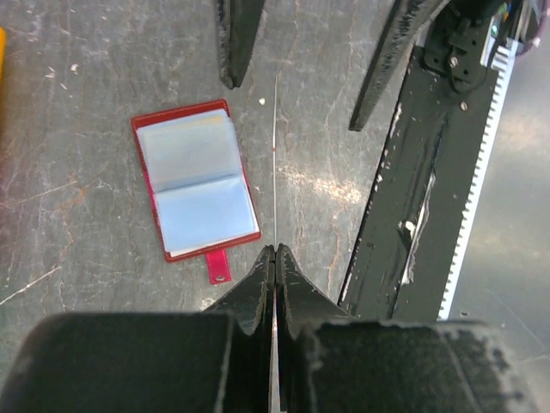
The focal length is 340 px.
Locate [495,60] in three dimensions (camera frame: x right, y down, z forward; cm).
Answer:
(27.1, -18.5, 42.0)

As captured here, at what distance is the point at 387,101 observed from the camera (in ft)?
1.310

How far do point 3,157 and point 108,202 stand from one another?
0.372ft

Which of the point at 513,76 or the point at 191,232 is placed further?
the point at 513,76

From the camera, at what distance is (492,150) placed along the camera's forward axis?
41.0 centimetres

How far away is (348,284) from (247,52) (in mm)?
306

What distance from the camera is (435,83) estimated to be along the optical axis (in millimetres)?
407

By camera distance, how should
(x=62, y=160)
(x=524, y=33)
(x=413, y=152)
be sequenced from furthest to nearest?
(x=524, y=33) → (x=413, y=152) → (x=62, y=160)

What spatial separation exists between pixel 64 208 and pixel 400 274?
1.220 feet

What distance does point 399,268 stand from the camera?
0.385 meters

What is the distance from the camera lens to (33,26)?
0.355m

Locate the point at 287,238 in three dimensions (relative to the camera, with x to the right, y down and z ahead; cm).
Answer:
(0.8, 3.4, 37.3)

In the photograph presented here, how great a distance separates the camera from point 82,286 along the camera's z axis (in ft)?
1.124

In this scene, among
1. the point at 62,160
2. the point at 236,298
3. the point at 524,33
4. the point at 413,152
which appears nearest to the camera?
the point at 236,298

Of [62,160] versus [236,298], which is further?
[62,160]

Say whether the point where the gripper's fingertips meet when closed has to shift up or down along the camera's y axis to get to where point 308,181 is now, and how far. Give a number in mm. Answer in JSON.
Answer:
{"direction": "up", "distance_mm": 48}

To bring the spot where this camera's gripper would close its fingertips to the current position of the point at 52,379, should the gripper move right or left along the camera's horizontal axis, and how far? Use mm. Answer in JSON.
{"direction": "left", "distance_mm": 19}

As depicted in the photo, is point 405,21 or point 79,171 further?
point 79,171

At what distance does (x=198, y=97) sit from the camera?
37.1cm

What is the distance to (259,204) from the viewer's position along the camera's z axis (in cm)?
37.2

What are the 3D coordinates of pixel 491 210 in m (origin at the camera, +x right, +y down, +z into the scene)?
(0.255, 0.003, 0.404)

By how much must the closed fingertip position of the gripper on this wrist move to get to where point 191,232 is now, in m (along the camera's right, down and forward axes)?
(-0.090, 0.006, 0.200)

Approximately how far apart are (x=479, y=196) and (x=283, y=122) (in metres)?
0.253

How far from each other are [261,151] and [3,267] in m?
0.288

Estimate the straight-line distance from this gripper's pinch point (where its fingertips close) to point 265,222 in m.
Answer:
0.223

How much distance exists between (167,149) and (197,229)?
0.090m

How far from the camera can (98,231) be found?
1.143 feet
